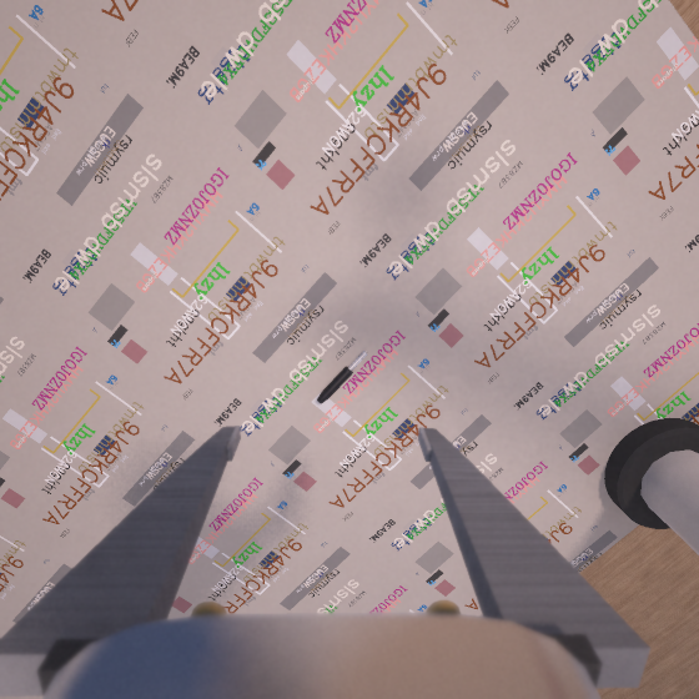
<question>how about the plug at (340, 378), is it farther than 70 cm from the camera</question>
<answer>No</answer>
